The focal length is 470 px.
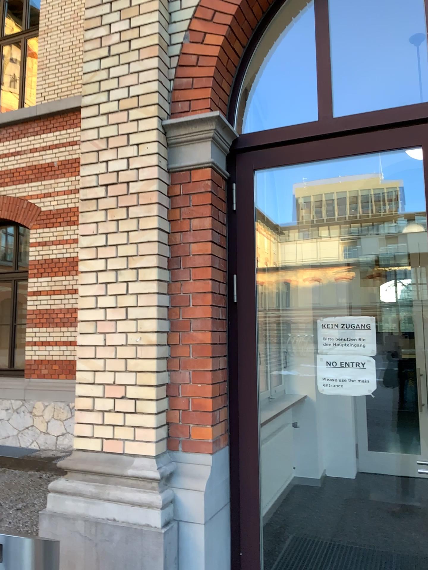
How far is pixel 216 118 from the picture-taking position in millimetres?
2742

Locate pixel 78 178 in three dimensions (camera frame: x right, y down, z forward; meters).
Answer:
(-0.80, -0.60, 2.80)

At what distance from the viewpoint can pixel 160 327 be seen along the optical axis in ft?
8.19

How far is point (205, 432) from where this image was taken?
2490mm

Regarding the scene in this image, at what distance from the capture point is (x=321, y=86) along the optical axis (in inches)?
107

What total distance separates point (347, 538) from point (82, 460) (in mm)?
2499

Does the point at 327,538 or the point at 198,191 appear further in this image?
the point at 327,538

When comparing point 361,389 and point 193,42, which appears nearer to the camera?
point 361,389

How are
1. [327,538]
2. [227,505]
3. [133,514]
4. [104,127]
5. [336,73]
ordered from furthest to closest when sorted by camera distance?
[336,73], [327,538], [104,127], [227,505], [133,514]

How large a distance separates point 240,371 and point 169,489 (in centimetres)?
71

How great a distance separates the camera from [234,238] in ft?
8.92

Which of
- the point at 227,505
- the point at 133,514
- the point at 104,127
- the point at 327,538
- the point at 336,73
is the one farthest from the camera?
the point at 336,73

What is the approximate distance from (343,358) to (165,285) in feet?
3.39

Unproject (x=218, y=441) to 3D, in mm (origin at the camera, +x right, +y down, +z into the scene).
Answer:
(28, 859, 2504)

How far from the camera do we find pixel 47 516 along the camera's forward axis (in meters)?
2.49

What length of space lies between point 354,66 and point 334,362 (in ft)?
10.1

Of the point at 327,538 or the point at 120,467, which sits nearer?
the point at 120,467

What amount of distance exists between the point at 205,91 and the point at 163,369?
1607 mm

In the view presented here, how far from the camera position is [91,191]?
274cm

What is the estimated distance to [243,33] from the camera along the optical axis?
2830 mm

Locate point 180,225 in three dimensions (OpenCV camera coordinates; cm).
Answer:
(-18, -30, 264)

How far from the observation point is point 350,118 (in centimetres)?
259

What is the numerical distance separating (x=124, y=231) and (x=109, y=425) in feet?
3.46
